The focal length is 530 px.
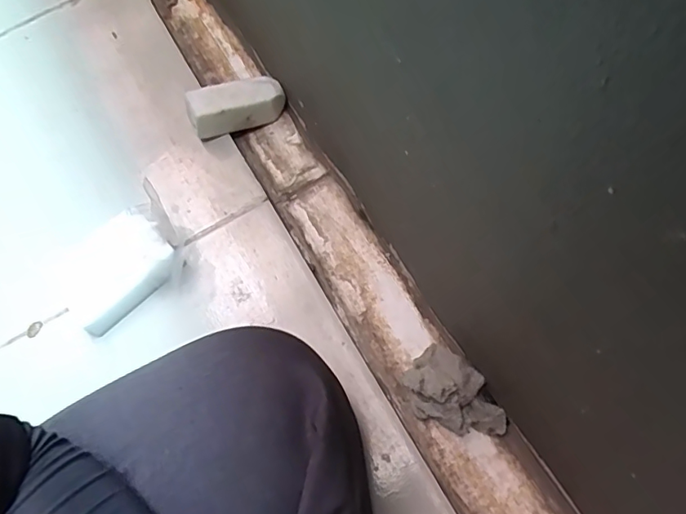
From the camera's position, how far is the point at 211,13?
0.64 m

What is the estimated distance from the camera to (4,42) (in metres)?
0.63

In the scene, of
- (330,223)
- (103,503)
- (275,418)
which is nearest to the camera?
(103,503)

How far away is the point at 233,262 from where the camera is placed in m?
0.49

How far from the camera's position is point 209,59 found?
2.016 feet

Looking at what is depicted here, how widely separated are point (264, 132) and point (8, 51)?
360mm

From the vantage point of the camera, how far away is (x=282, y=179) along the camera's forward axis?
533 millimetres

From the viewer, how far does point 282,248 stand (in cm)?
49.0

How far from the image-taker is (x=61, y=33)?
628mm

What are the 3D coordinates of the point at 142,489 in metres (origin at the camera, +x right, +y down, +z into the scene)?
(-0.106, 0.123, 0.278)

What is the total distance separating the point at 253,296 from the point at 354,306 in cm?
9.1

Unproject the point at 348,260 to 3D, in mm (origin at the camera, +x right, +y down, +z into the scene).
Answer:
(5, 3, 494)

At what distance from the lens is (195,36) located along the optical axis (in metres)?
0.62

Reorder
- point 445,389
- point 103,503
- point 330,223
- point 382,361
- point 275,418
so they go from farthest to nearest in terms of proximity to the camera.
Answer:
point 330,223
point 382,361
point 445,389
point 275,418
point 103,503

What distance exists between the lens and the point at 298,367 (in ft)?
1.03

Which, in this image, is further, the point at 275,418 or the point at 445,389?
the point at 445,389

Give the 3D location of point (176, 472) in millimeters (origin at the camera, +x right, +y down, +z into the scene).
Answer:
(-88, 114, 279)

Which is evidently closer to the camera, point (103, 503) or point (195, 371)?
point (103, 503)

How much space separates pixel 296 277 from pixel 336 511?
0.761 ft

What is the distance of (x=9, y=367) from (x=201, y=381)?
29.5 centimetres

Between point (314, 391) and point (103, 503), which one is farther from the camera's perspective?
point (314, 391)

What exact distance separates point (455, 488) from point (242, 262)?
26.1cm

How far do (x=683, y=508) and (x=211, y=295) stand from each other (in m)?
0.42
